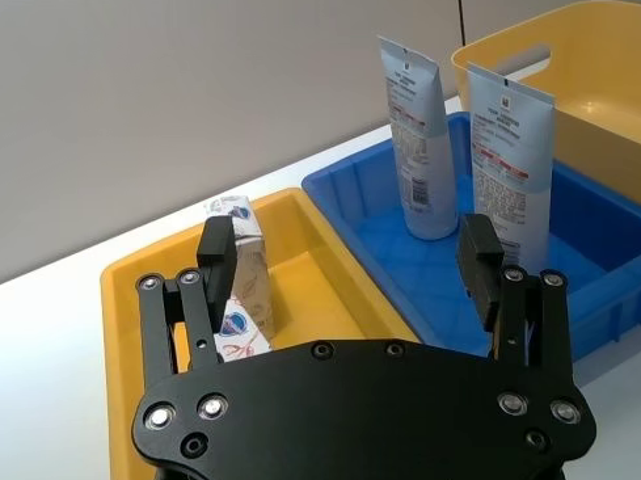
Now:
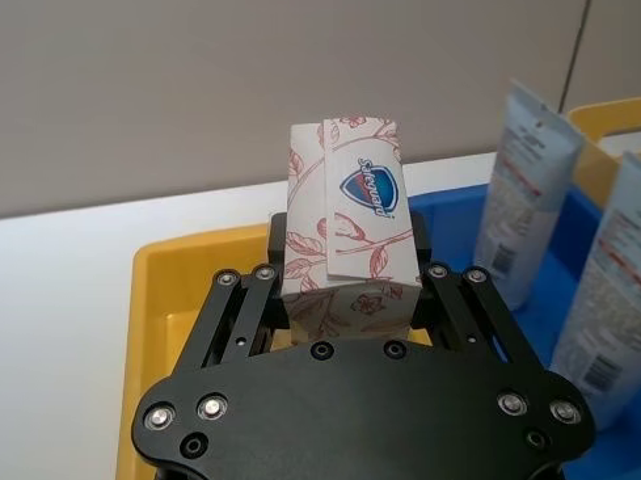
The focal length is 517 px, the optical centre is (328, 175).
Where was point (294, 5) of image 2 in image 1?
[188, 25]
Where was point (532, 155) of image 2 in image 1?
[409, 93]
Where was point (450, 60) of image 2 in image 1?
[345, 40]
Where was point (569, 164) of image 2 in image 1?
[435, 90]
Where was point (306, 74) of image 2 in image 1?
[218, 82]
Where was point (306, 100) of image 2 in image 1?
[225, 106]
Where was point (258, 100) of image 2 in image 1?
[183, 116]
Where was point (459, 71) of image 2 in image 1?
[356, 47]
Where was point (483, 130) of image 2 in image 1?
hidden
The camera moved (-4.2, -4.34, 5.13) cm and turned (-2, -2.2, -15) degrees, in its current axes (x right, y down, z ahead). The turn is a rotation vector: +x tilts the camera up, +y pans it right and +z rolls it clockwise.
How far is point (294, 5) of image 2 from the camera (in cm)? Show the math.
Same point in image 1: (188, 25)
Lens distortion: small
With the camera's turn undone = (188, 25) rotated by (2, 2.2, 15) degrees = (253, -22)
Parallax in x = 253 - 294 = -41 px
Pixels from centre = 253 - 328 = -75 px
Depth = (focal length × move right - pixels from centre × move ahead) / parallax = (517 × (-4.2) - (-75) × 5.13) / (-41) = (-2171.4 - (-384.75)) / (-41) = -1786.65 / (-41) = 43.6 cm
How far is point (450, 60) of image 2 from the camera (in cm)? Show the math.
Same point in image 1: (345, 40)
Lens distortion: small
With the camera's turn undone = (345, 40) rotated by (2, 2.2, 15) degrees = (402, 32)
Parallax in x = 402 - 450 = -48 px
Pixels from centre = 402 - 328 = 74 px
Depth = (focal length × move right - pixels from centre × move ahead) / parallax = (517 × (-4.2) - 74 × 5.13) / (-48) = (-2171.4 - 379.62) / (-48) = -2551.02 / (-48) = 53.1 cm
